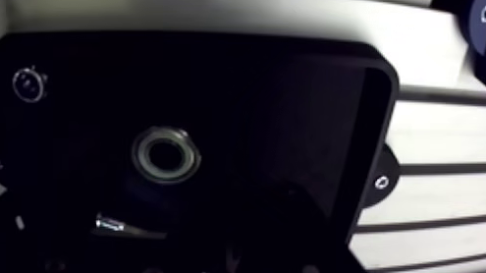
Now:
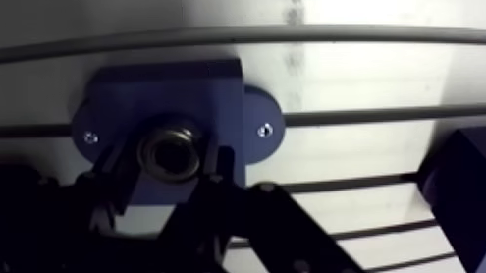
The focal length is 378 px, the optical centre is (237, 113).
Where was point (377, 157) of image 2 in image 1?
out of view
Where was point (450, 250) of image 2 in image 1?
out of view
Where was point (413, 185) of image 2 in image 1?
out of view
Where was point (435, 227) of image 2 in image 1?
out of view
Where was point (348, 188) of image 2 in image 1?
out of view
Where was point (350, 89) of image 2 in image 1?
out of view
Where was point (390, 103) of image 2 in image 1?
out of view
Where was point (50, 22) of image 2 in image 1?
out of view
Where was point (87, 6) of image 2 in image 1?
out of view
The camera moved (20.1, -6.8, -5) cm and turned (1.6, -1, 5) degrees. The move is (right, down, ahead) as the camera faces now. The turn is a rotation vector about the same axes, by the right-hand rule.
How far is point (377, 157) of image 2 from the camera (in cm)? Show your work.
Match in image 1: out of view, so can't triangulate
Depth by eye ≈ 22.5 cm
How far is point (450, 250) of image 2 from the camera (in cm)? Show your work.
Match in image 1: out of view, so can't triangulate
Depth by eye ≈ 28.1 cm
